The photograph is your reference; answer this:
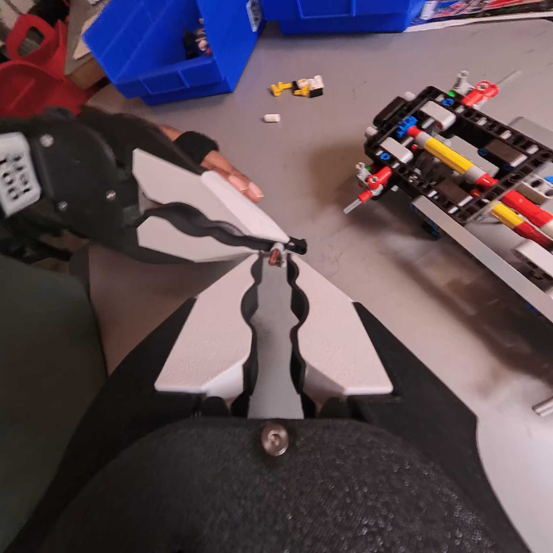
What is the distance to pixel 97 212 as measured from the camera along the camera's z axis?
154 mm

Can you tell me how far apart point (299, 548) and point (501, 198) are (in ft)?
0.589

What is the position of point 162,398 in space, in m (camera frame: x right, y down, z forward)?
(-0.030, 0.032, 0.061)

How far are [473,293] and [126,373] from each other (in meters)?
0.203

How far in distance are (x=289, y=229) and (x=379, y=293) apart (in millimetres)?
101

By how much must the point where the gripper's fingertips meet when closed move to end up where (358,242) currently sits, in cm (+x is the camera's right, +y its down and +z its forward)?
(7.1, -1.5, 4.7)

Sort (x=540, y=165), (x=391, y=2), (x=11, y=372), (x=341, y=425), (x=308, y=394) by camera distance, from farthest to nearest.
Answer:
(x=391, y=2)
(x=11, y=372)
(x=540, y=165)
(x=308, y=394)
(x=341, y=425)

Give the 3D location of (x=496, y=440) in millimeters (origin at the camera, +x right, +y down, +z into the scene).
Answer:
(125, 93, 131)

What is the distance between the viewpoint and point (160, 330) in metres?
0.080

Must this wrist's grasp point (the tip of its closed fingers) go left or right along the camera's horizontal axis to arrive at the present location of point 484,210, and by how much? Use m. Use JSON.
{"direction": "right", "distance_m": 0.129}

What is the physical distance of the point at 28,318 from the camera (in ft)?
0.693

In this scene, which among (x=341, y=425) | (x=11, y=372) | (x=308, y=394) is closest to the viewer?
(x=341, y=425)

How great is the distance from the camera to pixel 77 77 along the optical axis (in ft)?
1.599

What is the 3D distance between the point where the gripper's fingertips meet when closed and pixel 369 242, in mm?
92

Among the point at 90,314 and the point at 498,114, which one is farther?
the point at 90,314

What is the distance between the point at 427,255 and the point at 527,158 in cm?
7.4

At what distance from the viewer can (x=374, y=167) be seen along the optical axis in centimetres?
17.8

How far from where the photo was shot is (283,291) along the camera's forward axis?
206mm

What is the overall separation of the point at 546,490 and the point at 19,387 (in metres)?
0.343

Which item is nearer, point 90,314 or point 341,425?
point 341,425

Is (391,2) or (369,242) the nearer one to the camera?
(369,242)

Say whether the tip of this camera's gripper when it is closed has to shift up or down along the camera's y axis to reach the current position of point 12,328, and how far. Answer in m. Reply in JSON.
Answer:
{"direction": "down", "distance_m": 0.059}

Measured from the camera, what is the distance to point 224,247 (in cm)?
15.4

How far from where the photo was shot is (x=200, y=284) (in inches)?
9.32

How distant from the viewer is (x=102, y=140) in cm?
13.1

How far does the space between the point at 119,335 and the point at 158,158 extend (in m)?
0.198

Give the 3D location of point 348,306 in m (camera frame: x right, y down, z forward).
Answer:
(0.029, 0.012, 0.092)
